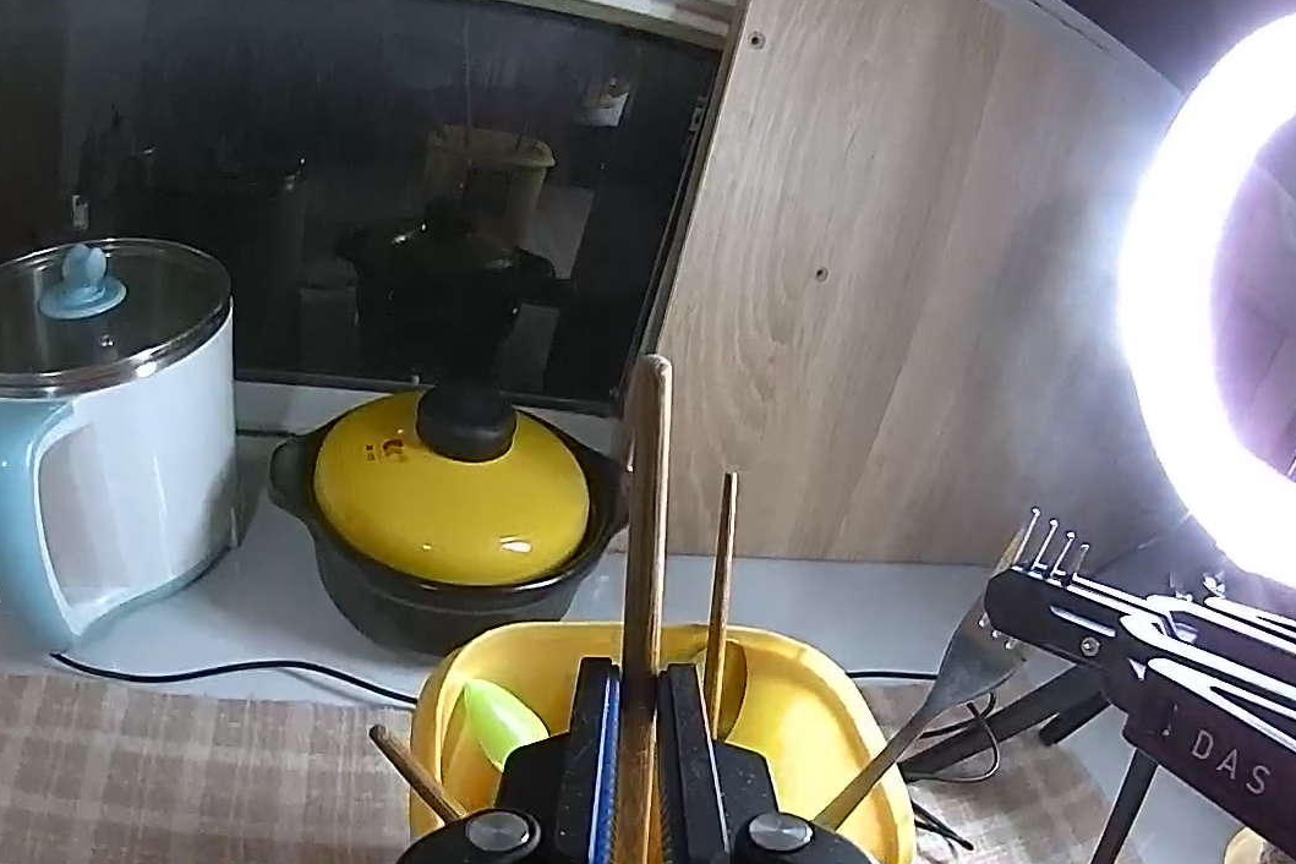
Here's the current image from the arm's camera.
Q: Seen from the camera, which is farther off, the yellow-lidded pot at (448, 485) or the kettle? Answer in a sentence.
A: When the yellow-lidded pot at (448, 485) and the kettle are compared by camera distance, the farther is the yellow-lidded pot.
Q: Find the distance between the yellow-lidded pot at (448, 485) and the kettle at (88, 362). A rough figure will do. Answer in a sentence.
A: The estimated distance from the kettle at (88, 362) to the yellow-lidded pot at (448, 485) is 18 cm.
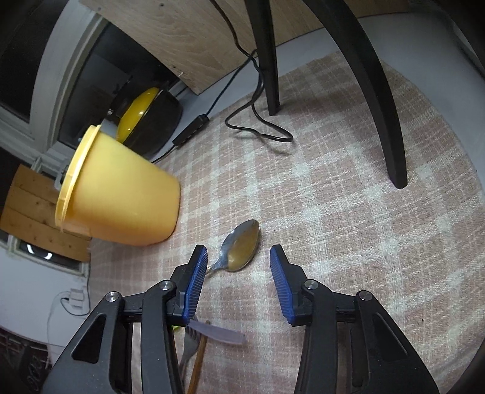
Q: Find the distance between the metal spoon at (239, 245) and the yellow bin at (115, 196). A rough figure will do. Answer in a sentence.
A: The estimated distance from the yellow bin at (115, 196) to the metal spoon at (239, 245) is 13 cm.
